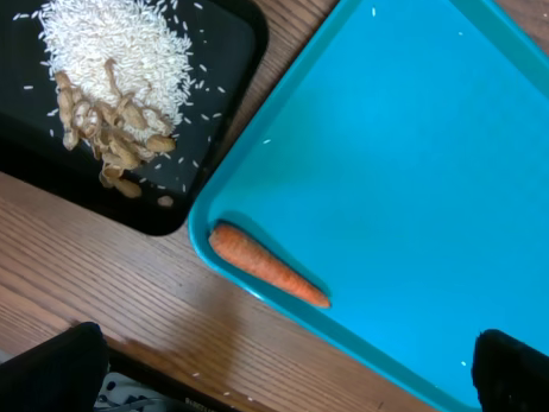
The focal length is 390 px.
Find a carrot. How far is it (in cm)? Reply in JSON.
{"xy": [235, 247], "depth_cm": 32.0}
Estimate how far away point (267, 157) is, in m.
0.323
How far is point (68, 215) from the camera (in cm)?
33.0
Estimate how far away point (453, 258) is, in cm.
36.5
